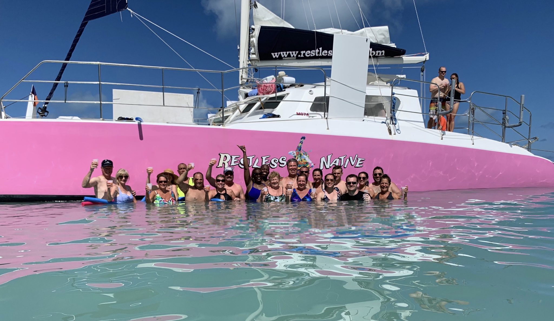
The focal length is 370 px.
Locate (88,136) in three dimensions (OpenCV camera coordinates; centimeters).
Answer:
(-282, -36, 556)

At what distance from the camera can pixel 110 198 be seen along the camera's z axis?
18.0ft

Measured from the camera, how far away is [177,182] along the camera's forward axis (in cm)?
571

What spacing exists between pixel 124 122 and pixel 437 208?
15.2 ft

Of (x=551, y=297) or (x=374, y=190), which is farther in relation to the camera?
(x=374, y=190)

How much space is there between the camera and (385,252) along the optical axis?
8.08 feet

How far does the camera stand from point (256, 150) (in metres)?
6.09

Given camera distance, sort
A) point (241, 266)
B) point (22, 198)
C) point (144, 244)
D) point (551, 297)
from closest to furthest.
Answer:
point (551, 297)
point (241, 266)
point (144, 244)
point (22, 198)

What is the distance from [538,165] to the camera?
26.5ft

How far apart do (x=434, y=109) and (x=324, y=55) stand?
262 centimetres

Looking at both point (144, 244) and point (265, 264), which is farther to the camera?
point (144, 244)

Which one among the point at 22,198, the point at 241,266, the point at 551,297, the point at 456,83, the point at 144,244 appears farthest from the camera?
the point at 456,83

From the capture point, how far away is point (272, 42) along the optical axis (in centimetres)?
834

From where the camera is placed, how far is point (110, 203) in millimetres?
5371

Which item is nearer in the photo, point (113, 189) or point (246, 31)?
point (113, 189)

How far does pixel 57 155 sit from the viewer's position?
18.0 ft

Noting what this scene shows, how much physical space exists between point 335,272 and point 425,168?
552cm

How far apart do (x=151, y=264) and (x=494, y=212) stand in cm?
389

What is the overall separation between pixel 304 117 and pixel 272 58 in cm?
250

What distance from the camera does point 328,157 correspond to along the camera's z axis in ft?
20.9

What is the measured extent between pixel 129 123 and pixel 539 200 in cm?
625

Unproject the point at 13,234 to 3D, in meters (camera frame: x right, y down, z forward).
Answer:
(-2.17, 0.61, 3.05)

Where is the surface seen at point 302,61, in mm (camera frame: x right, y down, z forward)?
(566, -2233, 8391)
